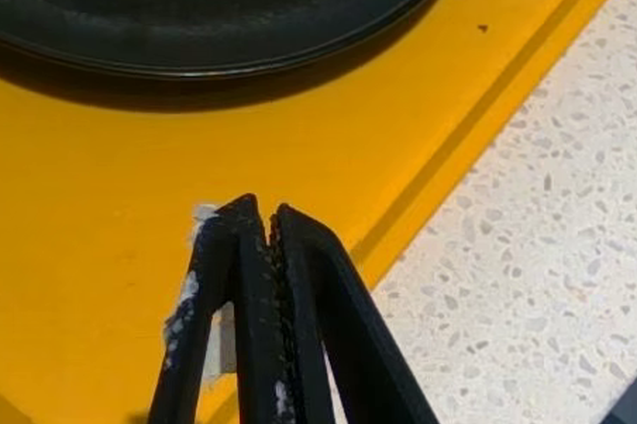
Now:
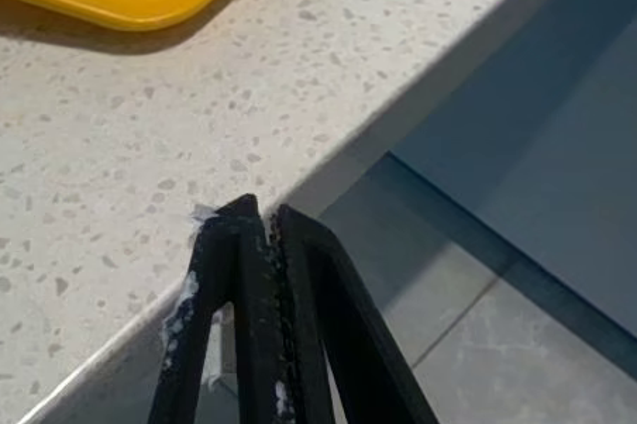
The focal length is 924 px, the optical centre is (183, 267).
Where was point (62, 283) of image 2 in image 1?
out of view
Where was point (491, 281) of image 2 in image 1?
hidden
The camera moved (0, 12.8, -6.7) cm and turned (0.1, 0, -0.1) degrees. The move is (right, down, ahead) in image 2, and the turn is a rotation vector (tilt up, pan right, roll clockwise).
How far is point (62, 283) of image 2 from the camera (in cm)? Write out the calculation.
Match in image 1: out of view, so can't triangulate
Estimated depth ≈ 24.7 cm
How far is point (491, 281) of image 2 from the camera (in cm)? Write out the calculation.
Match in image 1: hidden, so can't triangulate
Estimated depth ≈ 120.9 cm
